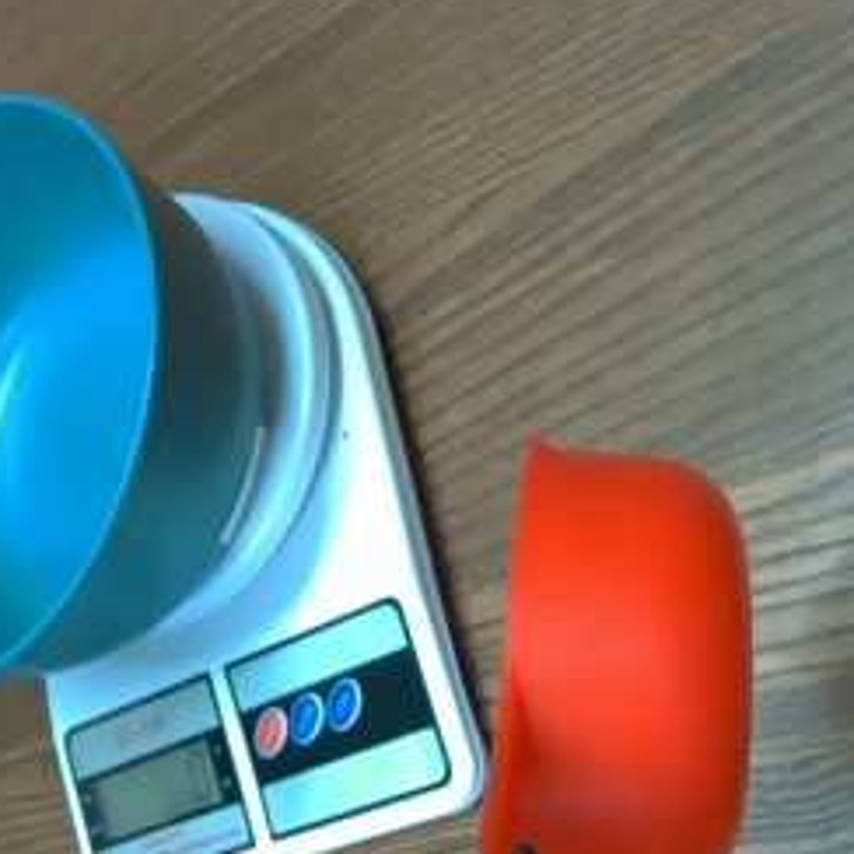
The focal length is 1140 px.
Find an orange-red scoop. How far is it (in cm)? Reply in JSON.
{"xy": [621, 743], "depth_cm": 12.9}
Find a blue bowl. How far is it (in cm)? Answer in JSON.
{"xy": [15, 390], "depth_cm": 38.1}
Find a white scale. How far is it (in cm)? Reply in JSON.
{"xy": [264, 733], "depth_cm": 34.4}
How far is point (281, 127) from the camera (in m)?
0.404
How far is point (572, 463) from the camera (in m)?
0.147
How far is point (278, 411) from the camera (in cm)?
33.1
